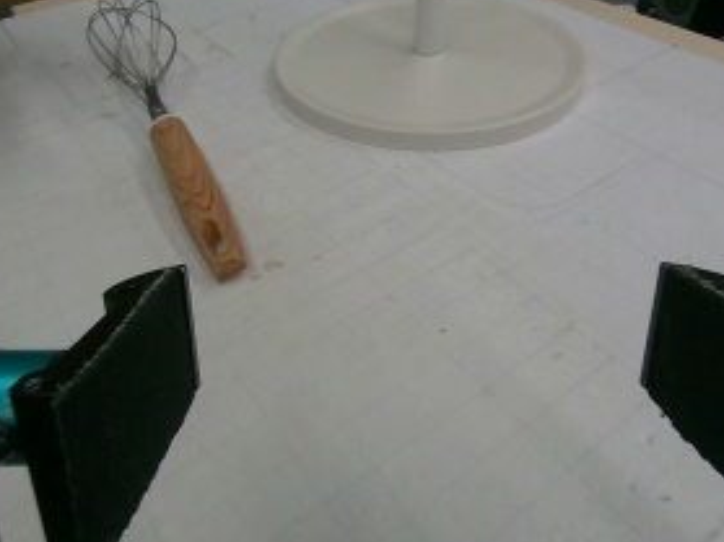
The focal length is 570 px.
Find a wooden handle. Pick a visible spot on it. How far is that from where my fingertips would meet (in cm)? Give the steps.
Where the fingertips would meet: at (404, 304), depth: about 11.2 cm
Wooden handle: at (193, 188), depth: about 27.3 cm
Forward = object depth - fingertip depth = 27.3 - 11.2 = 16.1 cm
Right of the fingertips: about -8.9 cm
Down from the fingertips: about -4.7 cm
Distance = sqrt(forward^2 + right^2 + down^2) = sqrt(16.1^2 + (-8.9)^2 + (-4.7)^2) = 19.0 cm
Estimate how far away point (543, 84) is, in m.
0.346
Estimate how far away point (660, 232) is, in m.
0.263
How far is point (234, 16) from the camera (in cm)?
47.0
